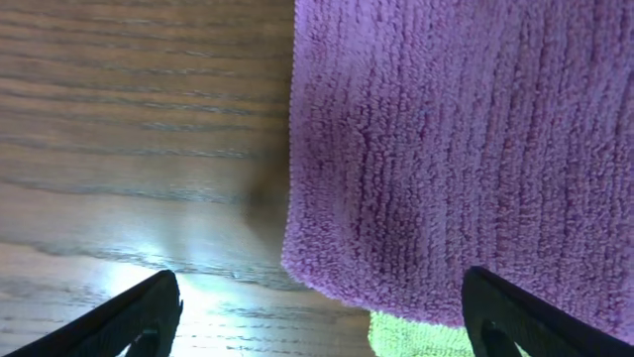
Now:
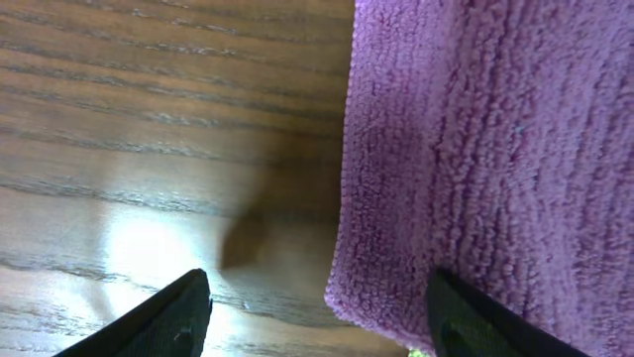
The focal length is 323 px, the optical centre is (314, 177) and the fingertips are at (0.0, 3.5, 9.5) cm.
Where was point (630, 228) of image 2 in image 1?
[539, 186]
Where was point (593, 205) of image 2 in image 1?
[506, 170]
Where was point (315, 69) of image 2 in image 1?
[275, 78]
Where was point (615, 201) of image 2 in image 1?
[525, 165]
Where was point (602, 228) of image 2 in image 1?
[517, 187]
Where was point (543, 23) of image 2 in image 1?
[431, 31]
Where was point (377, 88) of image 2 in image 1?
[308, 89]
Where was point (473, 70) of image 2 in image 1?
[386, 68]
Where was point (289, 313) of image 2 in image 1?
[271, 280]
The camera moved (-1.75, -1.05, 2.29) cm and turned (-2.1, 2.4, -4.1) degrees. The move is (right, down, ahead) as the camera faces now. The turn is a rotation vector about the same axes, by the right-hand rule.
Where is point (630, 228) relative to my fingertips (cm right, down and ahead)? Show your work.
Match in image 1: (539, 186)
Lens distortion: small
Corrected for the turn = (539, 186) rotated by (2.1, -2.4, 4.1) degrees = (518, 189)
Parallax in x = 518 − 630 = -112 px
Pixels from centre = 518 − 314 = 204 px
Depth = (focal length × move right − pixels from centre × move ahead) ÷ parallax = (323 × (-1.75) − 204 × 2.29) ÷ (-112) = (-565.25 − 467.16) ÷ (-112) = -1032.41 ÷ (-112) = 9.2 cm
Right of the camera = (x − centre x) × depth ÷ focal length = (630 − 314) × 9.2 ÷ 323 = 9.0 cm
Down from the camera = (y − centre y) × depth ÷ focal length = (228 − 177) × 9.2 ÷ 323 = 1.5 cm
From the fingertips = (right, down, depth) − fingertips = (9.0, 1.5, 9.2) − (0.0, 3.5, 9.5) = (9.0, -2.0, -0.3) cm
Between the fingers? no
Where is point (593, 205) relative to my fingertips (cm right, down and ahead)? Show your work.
Match in image 1: (506, 170)
Lens distortion: small
Corrected for the turn = (506, 170) rotated by (2.1, -2.4, 4.1) degrees = (489, 171)
Parallax in x = 489 − 593 = -104 px
Pixels from centre = 489 − 314 = 175 px
Depth = (focal length × move right − pixels from centre × move ahead) ÷ parallax = (323 × (-1.75) − 175 × 2.29) ÷ (-104) = (-565.25 − 400.75) ÷ (-104) = -966 ÷ (-104) = 9.3 cm
Right of the camera ≈ 8.2 cm
Down from the camera ≈ 0.8 cm
From the fingertips = (right, down, depth) − fingertips = (8.2, 0.8, 9.3) − (0.0, 3.5, 9.5) = (8.2, -2.7, -0.2) cm
Between the fingers? no
